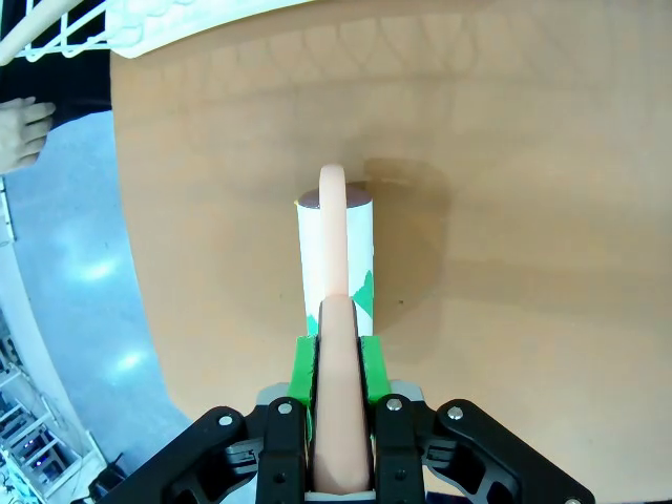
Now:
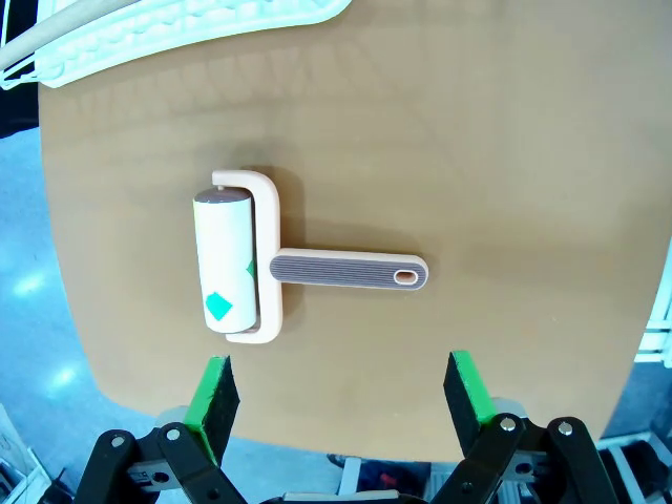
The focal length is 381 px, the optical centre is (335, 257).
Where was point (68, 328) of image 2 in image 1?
[137, 317]
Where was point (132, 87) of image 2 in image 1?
[235, 54]
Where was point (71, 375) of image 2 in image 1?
[137, 363]
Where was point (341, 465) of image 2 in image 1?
hidden
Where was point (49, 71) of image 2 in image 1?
[125, 34]
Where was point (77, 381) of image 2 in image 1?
[142, 370]
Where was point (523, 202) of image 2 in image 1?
out of view
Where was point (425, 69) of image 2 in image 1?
[612, 56]
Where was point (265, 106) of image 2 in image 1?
[418, 83]
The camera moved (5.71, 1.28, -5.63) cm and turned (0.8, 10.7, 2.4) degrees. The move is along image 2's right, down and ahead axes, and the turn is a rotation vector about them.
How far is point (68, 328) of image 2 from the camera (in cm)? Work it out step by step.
Same point in image 1: (137, 317)
Lens distortion: too large to triangulate
Estimated depth: about 144.0 cm
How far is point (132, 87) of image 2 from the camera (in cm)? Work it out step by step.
Same point in image 1: (235, 54)
Lens distortion: too large to triangulate
Estimated depth: about 27.1 cm
